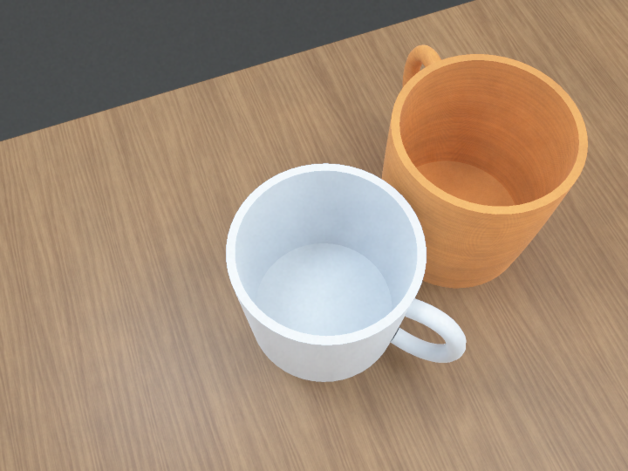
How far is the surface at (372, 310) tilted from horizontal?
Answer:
0 degrees.
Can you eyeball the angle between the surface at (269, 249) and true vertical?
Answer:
3 degrees.
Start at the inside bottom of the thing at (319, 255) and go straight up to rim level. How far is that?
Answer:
8 cm.
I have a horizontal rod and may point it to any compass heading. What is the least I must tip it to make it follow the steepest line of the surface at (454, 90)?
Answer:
90 degrees.
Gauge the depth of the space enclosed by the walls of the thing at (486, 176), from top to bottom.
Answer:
10 cm.
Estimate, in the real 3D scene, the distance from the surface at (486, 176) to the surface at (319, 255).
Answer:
13 cm.
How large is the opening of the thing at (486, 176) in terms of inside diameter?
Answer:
9 cm.
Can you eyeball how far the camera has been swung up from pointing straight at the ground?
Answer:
27 degrees.
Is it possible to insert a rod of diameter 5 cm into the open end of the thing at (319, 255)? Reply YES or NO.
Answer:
YES.
